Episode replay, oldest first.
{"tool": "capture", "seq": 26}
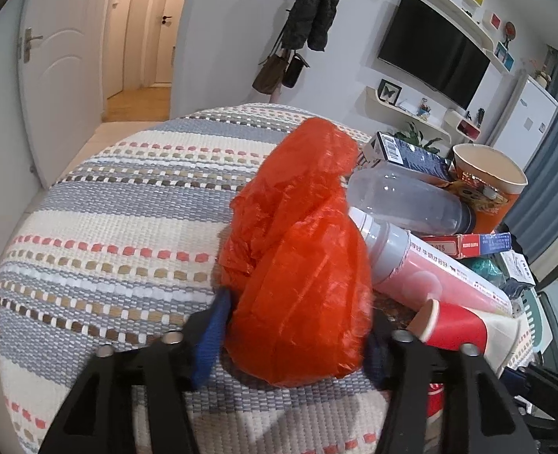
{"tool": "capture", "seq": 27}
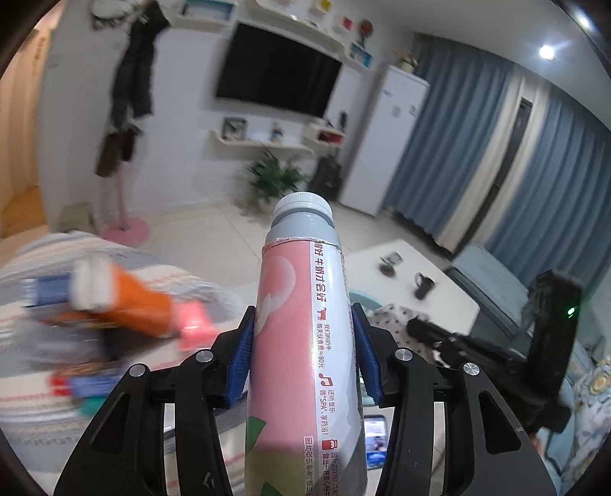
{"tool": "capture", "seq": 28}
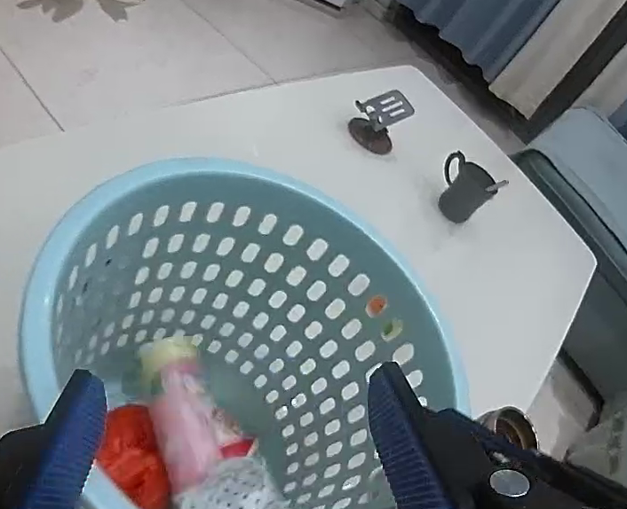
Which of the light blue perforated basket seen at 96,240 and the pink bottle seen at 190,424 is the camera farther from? It's the pink bottle.
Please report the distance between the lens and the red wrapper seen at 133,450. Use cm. Close to 40cm.
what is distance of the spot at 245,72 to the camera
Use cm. Approximately 170cm.
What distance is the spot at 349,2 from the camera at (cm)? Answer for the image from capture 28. Looks like 236cm.
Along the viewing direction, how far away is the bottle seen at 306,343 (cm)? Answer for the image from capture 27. Somewhere near 9cm.
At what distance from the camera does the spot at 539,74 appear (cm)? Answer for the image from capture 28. About 226cm from the camera.
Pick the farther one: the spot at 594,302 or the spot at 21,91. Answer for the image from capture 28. The spot at 594,302 sits farther back.
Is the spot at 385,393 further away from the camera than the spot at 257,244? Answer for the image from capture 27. Nope.
